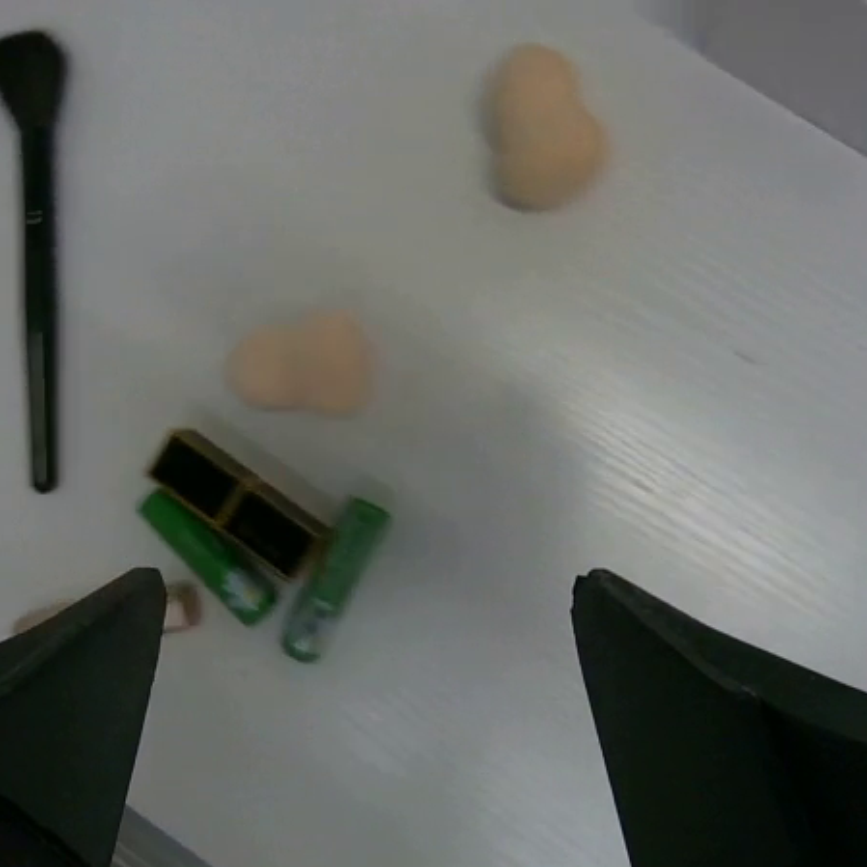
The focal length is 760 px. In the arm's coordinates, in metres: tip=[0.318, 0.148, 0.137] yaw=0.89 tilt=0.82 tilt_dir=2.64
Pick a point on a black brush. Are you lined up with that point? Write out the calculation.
Black brush: pixel (26, 62)
Where the gripper would land if it went straight down: (445, 507)
Offset right in the image ≈ -0.170 m
Offset up in the image ≈ 0.183 m
Image right, in the arm's axes = (cos(yaw), sin(yaw)) = (cos(0.89), sin(0.89)) = (0.629, 0.777)
Image up, in the arm's axes = (-sin(yaw), cos(yaw)) = (-0.777, 0.629)
Move = offset right × image right + offset up × image up = -0.170 × (0.629, 0.777) + 0.183 × (-0.777, 0.629) = (-0.249, -0.017) m
Goal = tip + move = (0.318, 0.148) + (-0.249, -0.017) = (0.069, 0.131) m
Distance to move = √((-0.249)² + (-0.017)²) = 0.250 m
Lined up (within 0.02 m)? 0.250 ≥ 0.02, so no
